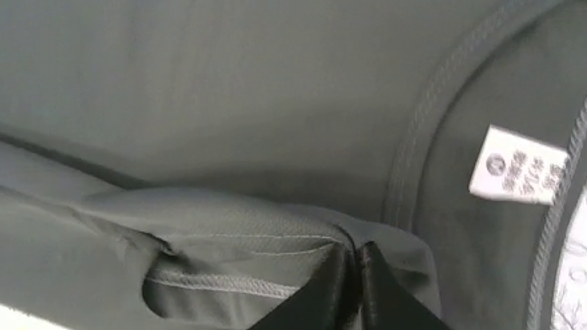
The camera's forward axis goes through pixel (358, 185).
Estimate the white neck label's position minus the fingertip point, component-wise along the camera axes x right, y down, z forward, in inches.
(2.4, -1.1, 2.0)

